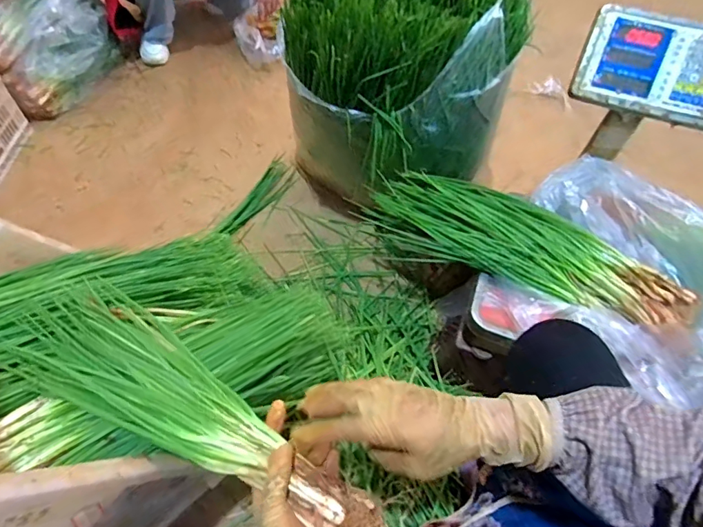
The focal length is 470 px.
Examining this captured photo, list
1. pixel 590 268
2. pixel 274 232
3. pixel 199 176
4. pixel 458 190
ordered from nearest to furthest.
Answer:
1. pixel 590 268
2. pixel 458 190
3. pixel 274 232
4. pixel 199 176

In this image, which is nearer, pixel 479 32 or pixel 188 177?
pixel 479 32

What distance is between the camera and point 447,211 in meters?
0.870

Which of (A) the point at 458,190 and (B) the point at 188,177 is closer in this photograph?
(A) the point at 458,190

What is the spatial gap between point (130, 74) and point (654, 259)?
1.571 metres

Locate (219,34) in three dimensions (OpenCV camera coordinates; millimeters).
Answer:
(-509, -879, 1773)

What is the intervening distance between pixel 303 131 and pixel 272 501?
0.800 m

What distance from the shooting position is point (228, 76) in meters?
1.566

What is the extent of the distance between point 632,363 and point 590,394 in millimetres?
324

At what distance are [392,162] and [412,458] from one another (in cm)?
62.4

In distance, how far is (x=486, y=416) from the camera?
39.5cm

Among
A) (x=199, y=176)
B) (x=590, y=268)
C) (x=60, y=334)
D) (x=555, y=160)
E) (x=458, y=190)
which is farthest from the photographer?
(x=555, y=160)

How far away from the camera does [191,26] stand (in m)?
1.759

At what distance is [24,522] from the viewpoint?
0.400 meters

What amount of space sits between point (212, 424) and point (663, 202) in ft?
2.618

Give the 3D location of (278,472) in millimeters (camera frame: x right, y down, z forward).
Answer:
(-66, 188, 420)

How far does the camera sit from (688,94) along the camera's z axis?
778mm

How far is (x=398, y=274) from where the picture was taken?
1.107 meters

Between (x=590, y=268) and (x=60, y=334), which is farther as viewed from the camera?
(x=590, y=268)

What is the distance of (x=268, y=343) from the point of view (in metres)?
0.623

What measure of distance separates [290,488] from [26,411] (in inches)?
14.08

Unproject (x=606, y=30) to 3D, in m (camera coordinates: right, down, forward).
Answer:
(0.411, -0.377, 0.789)

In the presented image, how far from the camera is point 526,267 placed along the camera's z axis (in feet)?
2.665
